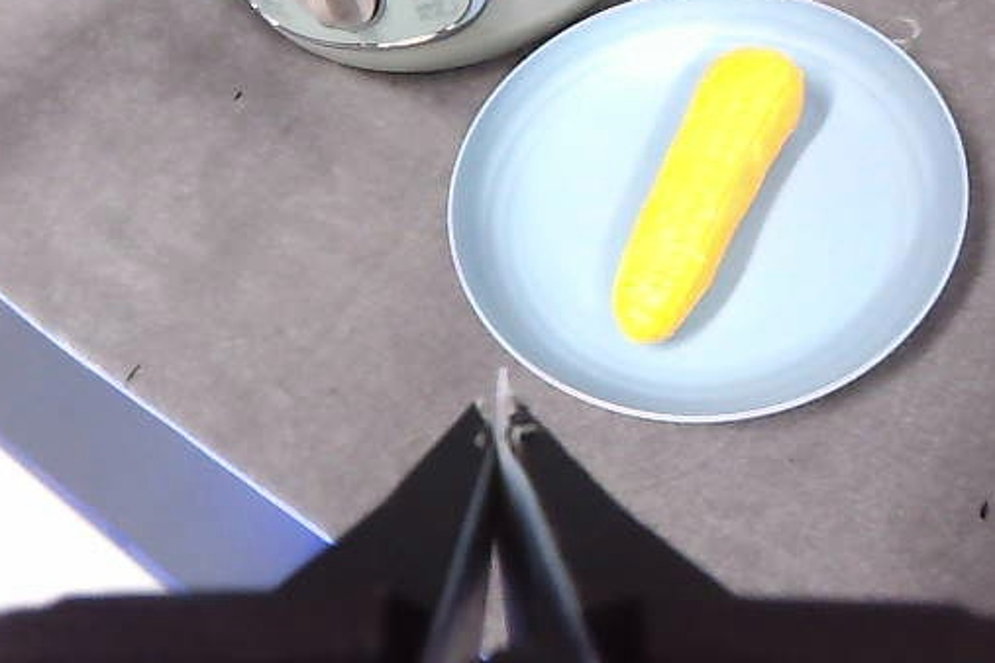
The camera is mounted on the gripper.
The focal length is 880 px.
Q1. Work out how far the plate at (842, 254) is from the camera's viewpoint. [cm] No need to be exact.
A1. 34

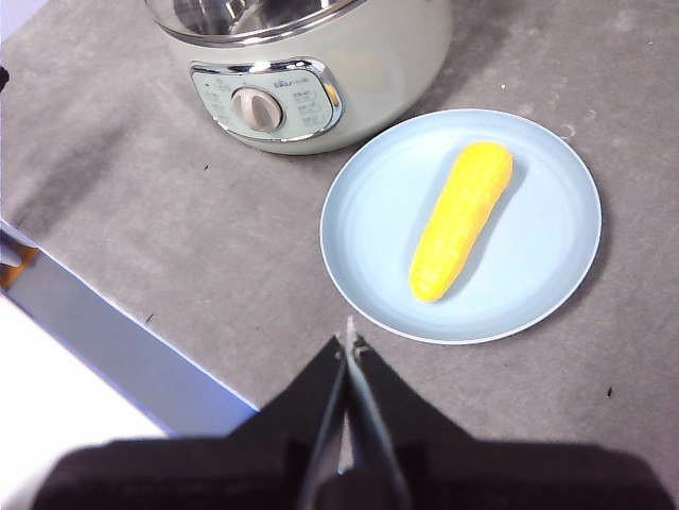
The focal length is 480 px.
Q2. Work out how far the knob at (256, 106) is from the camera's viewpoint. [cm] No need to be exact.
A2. 37

